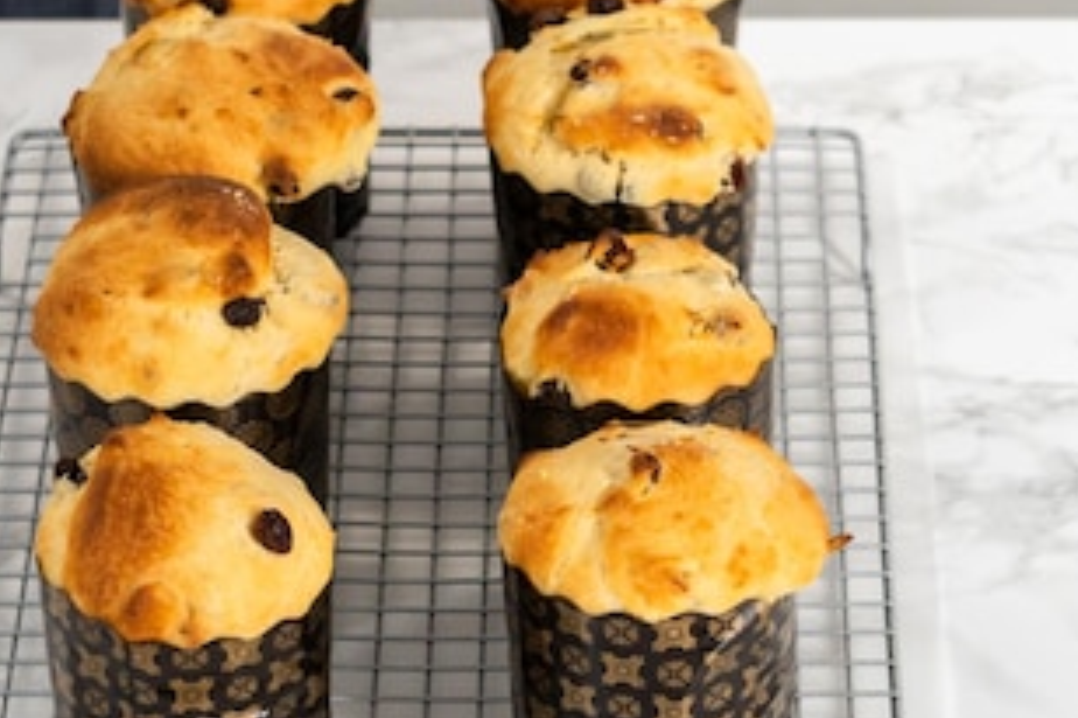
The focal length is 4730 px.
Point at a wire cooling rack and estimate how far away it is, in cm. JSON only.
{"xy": [404, 646], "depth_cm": 125.1}
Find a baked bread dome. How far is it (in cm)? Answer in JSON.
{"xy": [663, 520], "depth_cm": 112.6}
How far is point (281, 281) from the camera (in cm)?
121.9
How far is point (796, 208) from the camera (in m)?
1.408
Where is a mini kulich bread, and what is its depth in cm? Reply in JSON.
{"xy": [187, 649], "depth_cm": 112.2}
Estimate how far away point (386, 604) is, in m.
1.261
